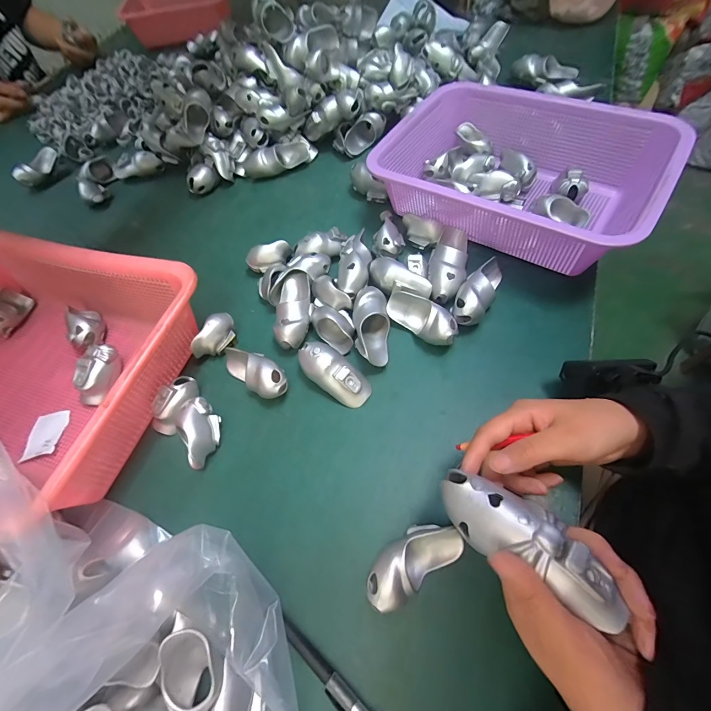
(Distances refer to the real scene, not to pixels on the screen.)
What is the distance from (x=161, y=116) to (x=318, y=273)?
1.331 ft

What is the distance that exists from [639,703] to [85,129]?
3.193 feet

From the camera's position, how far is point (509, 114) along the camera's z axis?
1.512 feet

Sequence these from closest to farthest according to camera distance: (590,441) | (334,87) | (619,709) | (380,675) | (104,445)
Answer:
(619,709) → (590,441) → (380,675) → (104,445) → (334,87)

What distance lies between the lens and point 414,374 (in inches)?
13.80

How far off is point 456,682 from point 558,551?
0.444ft

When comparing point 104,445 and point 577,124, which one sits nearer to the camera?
point 104,445

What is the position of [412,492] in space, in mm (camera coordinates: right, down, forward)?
(49, 117, 295)

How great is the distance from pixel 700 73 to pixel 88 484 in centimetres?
258.0

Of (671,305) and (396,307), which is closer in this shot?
(396,307)

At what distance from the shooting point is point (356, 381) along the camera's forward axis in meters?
0.34

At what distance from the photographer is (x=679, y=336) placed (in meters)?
1.11

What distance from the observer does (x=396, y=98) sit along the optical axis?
1.671ft

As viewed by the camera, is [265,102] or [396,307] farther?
[265,102]

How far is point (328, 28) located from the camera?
1.556ft

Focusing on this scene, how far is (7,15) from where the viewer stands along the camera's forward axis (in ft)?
2.62

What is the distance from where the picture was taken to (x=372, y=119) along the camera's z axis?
1.745 ft

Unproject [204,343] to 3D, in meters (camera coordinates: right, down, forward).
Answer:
(-0.162, -0.013, 0.372)

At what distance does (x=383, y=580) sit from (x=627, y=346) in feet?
4.21

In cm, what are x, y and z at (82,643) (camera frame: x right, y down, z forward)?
(-15.9, 16.9, 20.4)

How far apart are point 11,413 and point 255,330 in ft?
0.91

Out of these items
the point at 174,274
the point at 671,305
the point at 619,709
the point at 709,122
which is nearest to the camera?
the point at 619,709

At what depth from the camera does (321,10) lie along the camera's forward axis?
0.48 metres
